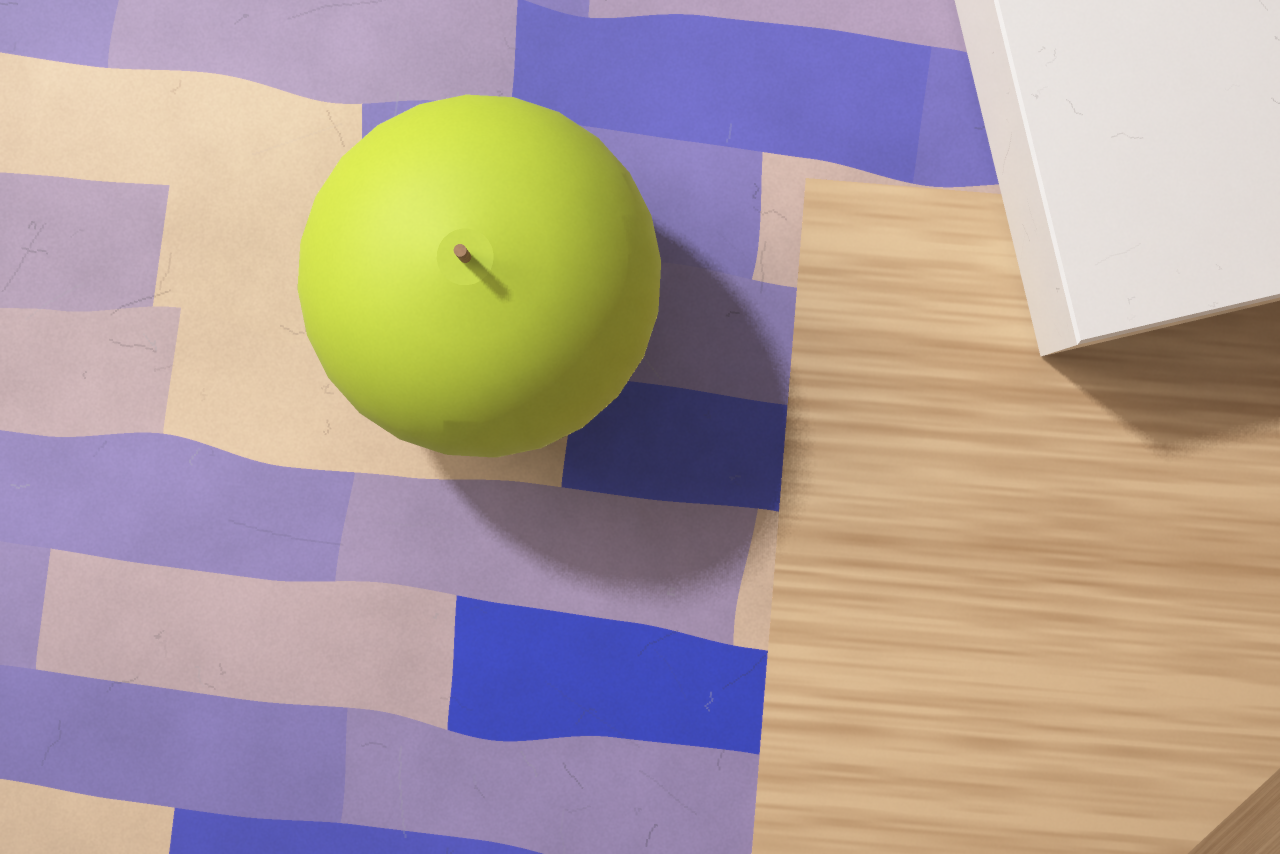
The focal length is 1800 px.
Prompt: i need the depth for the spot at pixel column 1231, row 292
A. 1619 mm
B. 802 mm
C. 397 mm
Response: C. 397 mm

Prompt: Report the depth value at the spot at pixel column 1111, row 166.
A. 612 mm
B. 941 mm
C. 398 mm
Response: C. 398 mm

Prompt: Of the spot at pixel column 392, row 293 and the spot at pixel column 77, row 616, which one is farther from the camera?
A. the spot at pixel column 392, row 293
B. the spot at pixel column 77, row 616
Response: B. the spot at pixel column 77, row 616

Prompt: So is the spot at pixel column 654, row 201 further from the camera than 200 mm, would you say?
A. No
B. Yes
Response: B. Yes

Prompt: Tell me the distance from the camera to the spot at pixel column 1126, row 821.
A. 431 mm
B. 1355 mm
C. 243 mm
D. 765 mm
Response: A. 431 mm

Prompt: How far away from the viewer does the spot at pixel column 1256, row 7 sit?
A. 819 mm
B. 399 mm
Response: B. 399 mm

